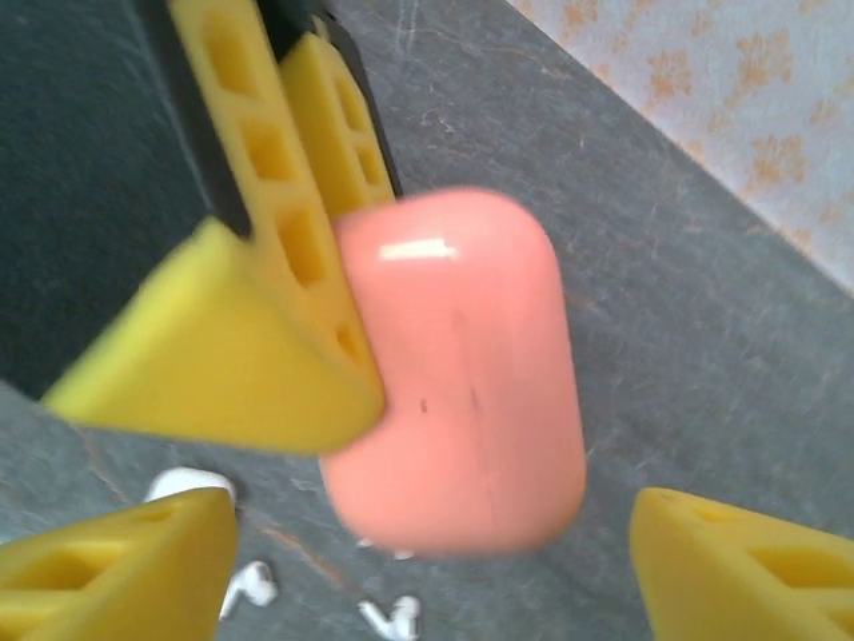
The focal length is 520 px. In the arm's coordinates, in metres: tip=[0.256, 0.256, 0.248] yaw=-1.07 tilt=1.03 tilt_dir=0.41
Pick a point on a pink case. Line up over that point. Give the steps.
Pink case: at (470, 466)
Going straight down, the gripper lands at: (434, 512)
Gap right in the picture: about 0.002 m
Gap up in the picture: about 0.002 m
Picture right, in the arm's axes = (cos(yaw), sin(yaw)) = (cos(-1.07), sin(-1.07)) = (0.480, -0.877)
Picture up, in the arm's axes = (-sin(yaw), cos(yaw)) = (0.877, 0.480)
Move = gap right * picture right + gap up * picture up = 0.002 * (0.480, -0.877) + 0.002 * (0.877, 0.480) = (0.003, -0.001) m
Target = tip + move = (0.256, 0.256) + (0.003, -0.001) = (0.259, 0.255) m
Length of the move = sqrt(0.003^2 + (-0.001)^2) = 0.003 m
Already lined up (within 0.02 m)? 0.003 < 0.02, so yes
